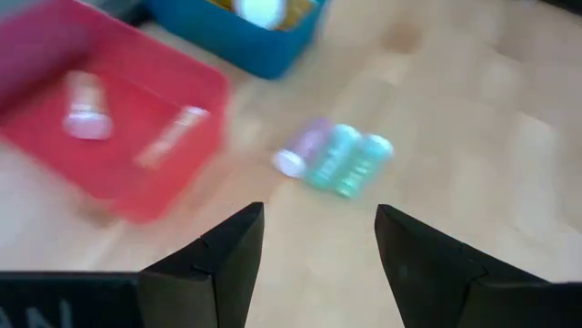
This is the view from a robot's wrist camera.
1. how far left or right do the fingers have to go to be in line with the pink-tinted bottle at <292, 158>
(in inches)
It's 0.5 in to the left.
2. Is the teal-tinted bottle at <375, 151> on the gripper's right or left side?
right
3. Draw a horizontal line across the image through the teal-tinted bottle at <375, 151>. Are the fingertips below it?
Yes.
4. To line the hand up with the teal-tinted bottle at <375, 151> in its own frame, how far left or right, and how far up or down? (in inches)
The gripper should go 2.5 in to the right and 0.9 in down.
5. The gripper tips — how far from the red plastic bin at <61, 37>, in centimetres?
30.0 cm, roughly.
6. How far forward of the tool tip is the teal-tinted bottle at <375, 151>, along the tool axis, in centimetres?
16.4 cm more.
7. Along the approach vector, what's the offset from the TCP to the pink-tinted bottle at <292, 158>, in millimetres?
About 144 mm.
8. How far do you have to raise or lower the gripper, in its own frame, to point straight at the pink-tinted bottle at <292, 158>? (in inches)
The up/down offset of the pink-tinted bottle at <292, 158> from the tool axis, in the tool frame, is 1.0 in down.
